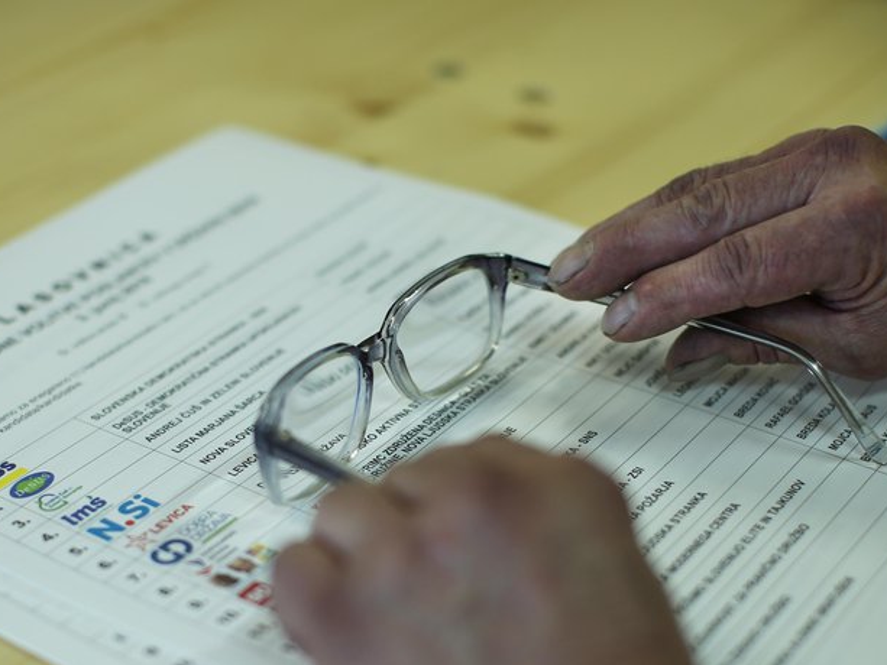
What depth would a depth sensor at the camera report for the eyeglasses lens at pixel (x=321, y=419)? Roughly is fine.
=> Around 62 cm.
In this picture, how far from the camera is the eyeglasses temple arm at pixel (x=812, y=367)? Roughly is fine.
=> 60 cm from the camera.
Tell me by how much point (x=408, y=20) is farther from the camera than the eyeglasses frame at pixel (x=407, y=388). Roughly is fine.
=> 26 cm more distance.
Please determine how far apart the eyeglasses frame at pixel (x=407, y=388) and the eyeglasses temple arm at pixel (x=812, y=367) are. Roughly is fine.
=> About 13 cm apart.
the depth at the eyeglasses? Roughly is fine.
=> Depth: 64 cm.
